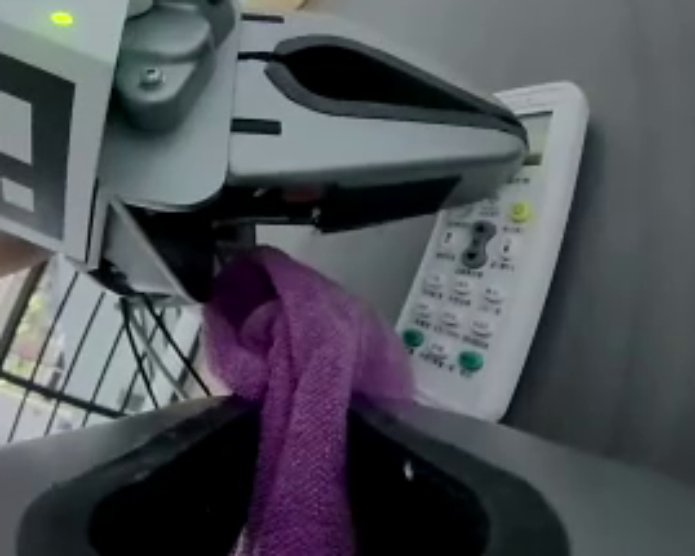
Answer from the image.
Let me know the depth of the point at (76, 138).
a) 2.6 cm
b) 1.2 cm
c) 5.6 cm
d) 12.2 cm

c

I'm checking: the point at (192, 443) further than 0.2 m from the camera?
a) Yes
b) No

b

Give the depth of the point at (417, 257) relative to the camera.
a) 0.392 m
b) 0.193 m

b

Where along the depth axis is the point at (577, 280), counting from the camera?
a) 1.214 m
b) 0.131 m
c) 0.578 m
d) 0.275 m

b

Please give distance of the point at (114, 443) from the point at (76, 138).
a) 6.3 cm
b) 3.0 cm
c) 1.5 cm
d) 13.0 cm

a

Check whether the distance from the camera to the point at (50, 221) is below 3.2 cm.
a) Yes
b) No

b

